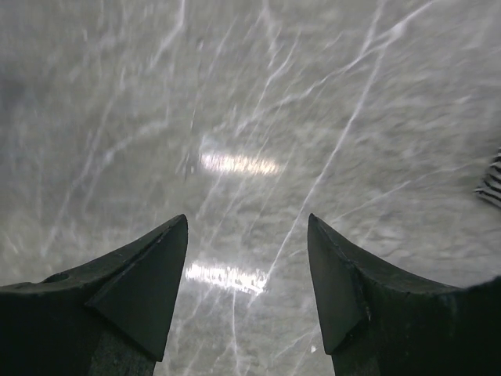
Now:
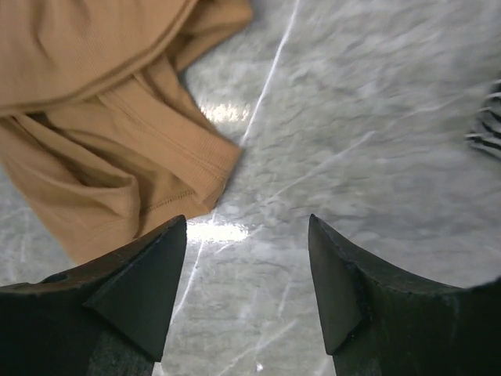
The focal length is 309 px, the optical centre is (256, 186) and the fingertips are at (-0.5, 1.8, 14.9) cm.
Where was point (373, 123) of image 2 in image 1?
[410, 175]
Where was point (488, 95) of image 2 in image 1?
[490, 164]
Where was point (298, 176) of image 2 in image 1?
[355, 206]
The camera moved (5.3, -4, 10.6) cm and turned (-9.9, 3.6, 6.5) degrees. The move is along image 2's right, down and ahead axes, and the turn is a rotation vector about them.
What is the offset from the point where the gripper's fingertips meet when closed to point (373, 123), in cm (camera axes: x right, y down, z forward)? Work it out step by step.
Match in image 1: (410, 175)
Lens distortion: small
Corrected for the turn = (410, 175) rotated by (9.9, -3.6, -6.5) degrees = (385, 105)
Shift in y = 105 - 123 = -18 px
Pixels from centre = 105 - 186 = -81 px
Depth = (focal length * move down - pixels from centre * move ahead) / shift = (309 * (-4) - (-81) * 10.6) / (-18) = (-1236 - (-858.6)) / (-18) = -377.4 / (-18) = 21.0 cm
Right of the camera = (x - centre x) * depth / focal length = (373 - 256) * 21.0 / 309 = 8.0 cm
Down from the camera = (y - centre y) * depth / focal length = (123 - 186) * 21.0 / 309 = -4.3 cm
From the fingertips = (right, down, depth) - fingertips = (8.0, -4.3, 21.0) - (-0.5, 1.8, 14.9) = (8.5, -6.1, 6.1) cm
Between the fingers? no
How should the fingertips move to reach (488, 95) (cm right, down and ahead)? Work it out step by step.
Match in image 1: (490, 164)
Lens distortion: small
Corrected for the turn = (490, 164) rotated by (9.9, -3.6, -6.5) degrees = (461, 86)
Shift in x = 461 - 488 = -27 px
Pixels from centre = 461 - 256 = 205 px
Depth = (focal length * move right - pixels from centre * move ahead) / shift = (309 * 5.3 - 205 * 10.6) / (-27) = (1637.7 - 2173) / (-27) = -535.3 / (-27) = 19.8 cm
Right of the camera ~ 15.1 cm
Down from the camera ~ -6.0 cm
From the fingertips = (right, down, depth) - fingertips = (15.1, -6.0, 19.8) - (-0.5, 1.8, 14.9) = (15.6, -7.8, 4.9) cm
Between the fingers? no
